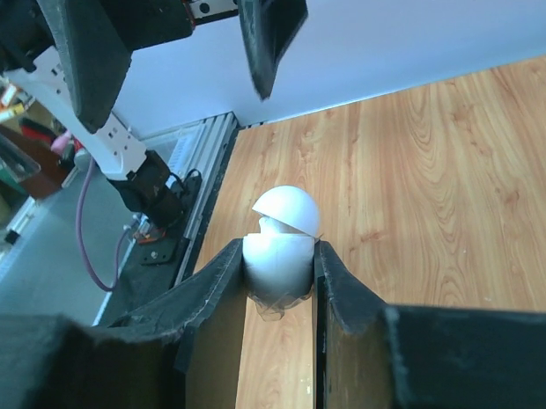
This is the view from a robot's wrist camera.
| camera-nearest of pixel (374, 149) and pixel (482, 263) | Pixel (482, 263). |
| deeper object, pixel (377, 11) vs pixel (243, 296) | Pixel (377, 11). |
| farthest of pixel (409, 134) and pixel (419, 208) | Pixel (409, 134). |
